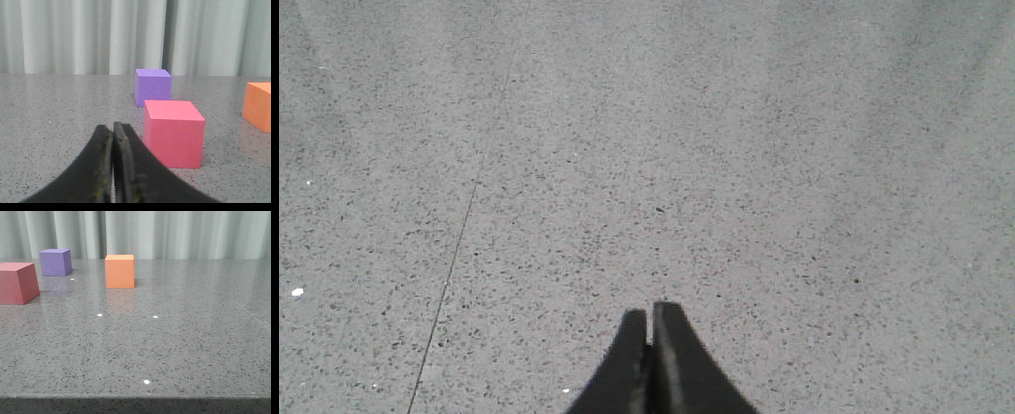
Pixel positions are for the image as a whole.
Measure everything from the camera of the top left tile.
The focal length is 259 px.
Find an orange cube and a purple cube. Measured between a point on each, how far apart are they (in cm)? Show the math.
Orange cube: pixel (263, 105), depth ~ 38.9 cm
Purple cube: pixel (153, 86), depth ~ 47.1 cm
Difference across the image ~ 15.2 cm
Depth difference = 47.1 - 38.9 = 8.2 cm
Distance = sqrt(difference across the image**2 + depth difference**2) = sqrt(15.2**2 + 8.2**2) = 17.3 cm
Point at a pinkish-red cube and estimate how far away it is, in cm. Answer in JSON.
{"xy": [173, 132], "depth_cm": 28.6}
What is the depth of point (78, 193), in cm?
6.5
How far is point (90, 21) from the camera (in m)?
0.690
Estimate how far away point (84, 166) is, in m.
0.081
